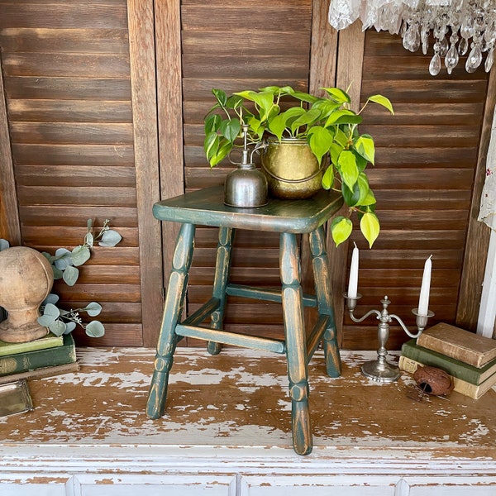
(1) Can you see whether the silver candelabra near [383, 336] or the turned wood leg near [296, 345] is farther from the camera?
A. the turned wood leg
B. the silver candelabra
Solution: B.
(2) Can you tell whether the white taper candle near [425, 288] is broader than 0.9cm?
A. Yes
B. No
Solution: A.
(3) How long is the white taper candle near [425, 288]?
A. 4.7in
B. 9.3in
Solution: A.
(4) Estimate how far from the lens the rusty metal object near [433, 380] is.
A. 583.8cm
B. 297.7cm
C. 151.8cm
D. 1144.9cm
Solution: C.
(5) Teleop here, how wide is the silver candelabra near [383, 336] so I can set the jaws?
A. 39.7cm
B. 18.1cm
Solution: B.
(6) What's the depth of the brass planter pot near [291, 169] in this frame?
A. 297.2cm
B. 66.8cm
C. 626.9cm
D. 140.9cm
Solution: D.
